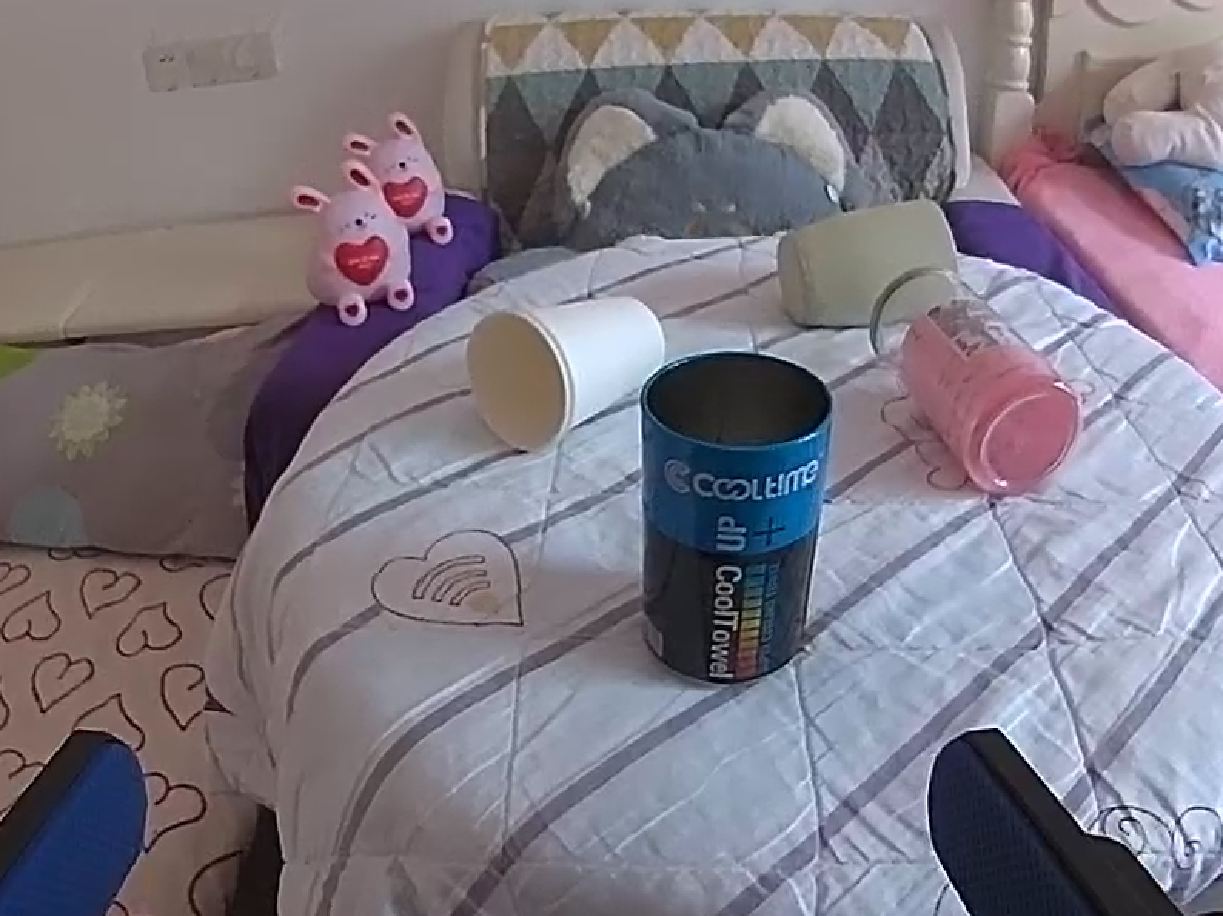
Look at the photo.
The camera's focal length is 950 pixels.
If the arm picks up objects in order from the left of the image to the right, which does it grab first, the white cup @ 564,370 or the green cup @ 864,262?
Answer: the white cup
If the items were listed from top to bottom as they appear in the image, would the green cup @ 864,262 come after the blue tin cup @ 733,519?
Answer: no
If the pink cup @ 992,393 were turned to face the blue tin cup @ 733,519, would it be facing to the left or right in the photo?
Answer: left
